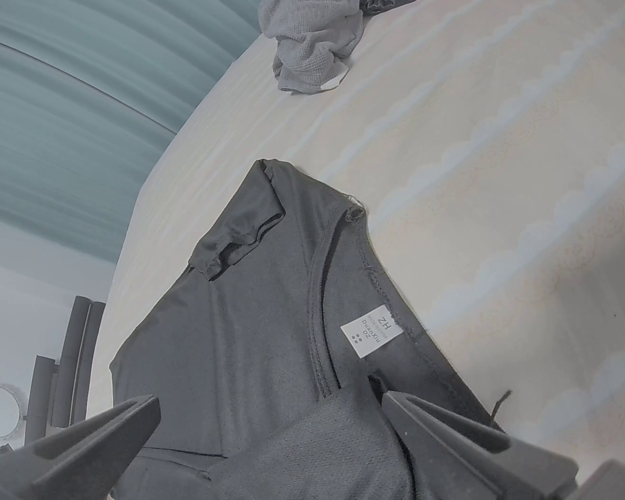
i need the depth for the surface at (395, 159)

18.7 centimeters

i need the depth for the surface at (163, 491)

17.2 centimeters

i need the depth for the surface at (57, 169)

114.0 centimeters

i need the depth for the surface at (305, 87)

29.6 centimeters

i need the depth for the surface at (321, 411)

13.2 centimeters

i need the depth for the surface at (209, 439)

17.3 centimeters

